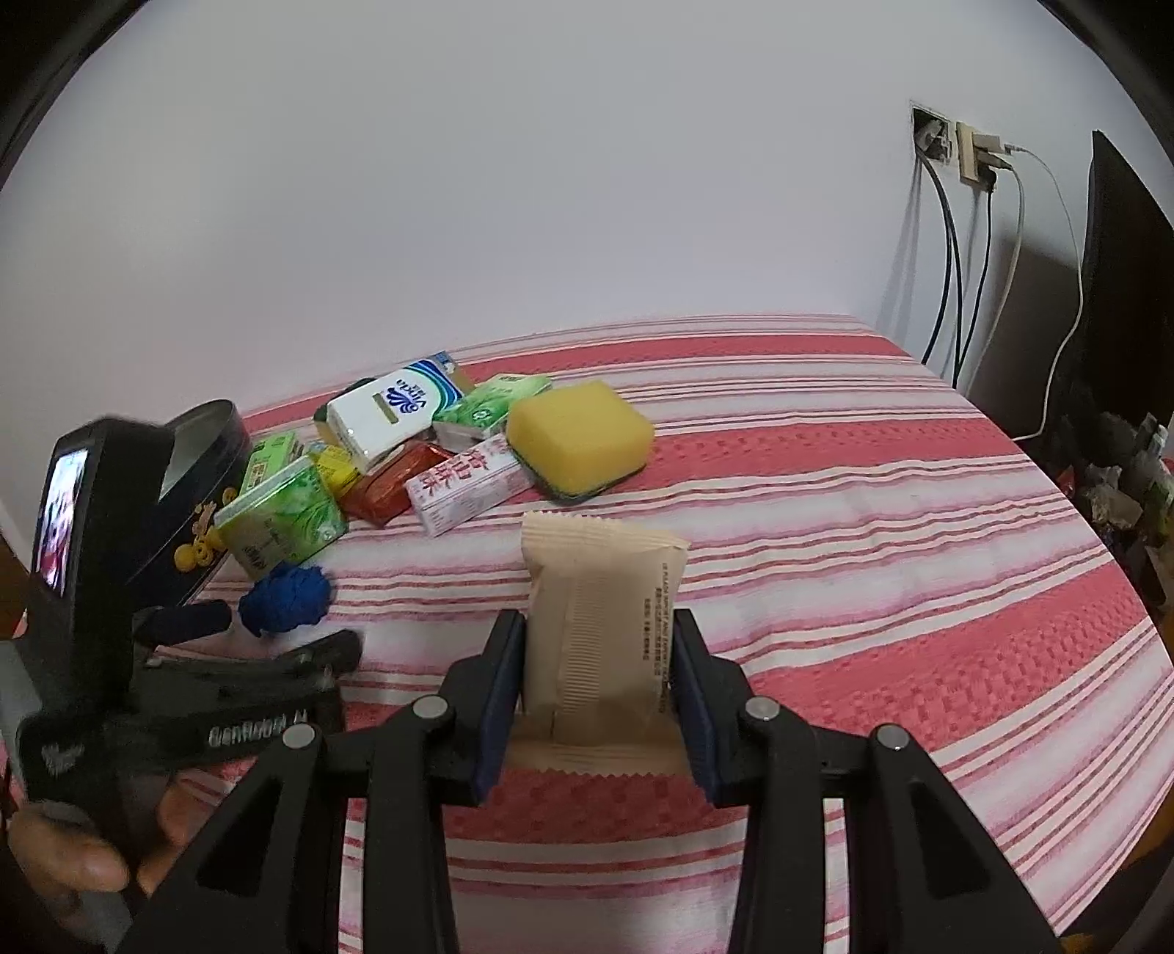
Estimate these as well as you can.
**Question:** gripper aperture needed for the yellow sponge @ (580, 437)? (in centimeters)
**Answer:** 7.0cm

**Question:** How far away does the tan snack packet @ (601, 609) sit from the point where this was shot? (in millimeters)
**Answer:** 105mm

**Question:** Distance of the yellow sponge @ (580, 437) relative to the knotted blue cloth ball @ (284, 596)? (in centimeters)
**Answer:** 17.7cm

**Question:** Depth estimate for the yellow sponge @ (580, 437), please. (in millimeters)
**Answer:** 231mm

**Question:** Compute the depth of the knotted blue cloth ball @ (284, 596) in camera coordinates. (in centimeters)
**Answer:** 19.1cm

